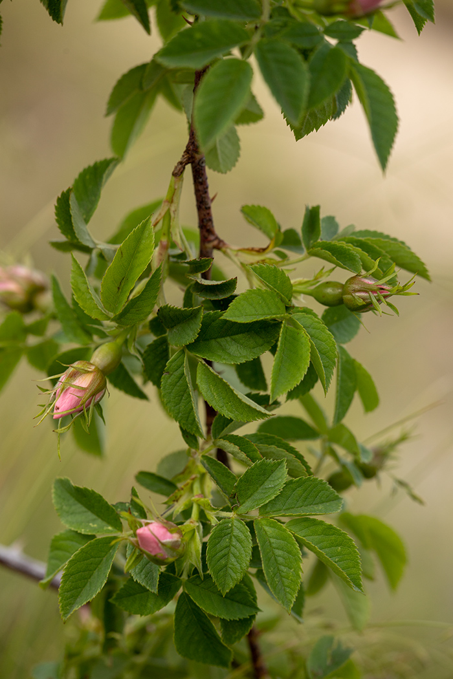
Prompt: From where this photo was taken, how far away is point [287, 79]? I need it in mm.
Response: approx. 165 millimetres

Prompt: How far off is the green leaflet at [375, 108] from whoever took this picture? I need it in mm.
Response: approx. 179 millimetres

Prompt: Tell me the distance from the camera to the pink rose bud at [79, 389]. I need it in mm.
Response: approx. 199 millimetres

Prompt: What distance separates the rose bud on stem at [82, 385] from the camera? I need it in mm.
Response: approx. 201 millimetres

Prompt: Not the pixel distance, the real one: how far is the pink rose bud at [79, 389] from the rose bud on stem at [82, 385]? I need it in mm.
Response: approx. 3 millimetres

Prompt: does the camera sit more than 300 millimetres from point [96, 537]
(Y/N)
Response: N

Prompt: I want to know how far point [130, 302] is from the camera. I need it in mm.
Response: approx. 203 millimetres

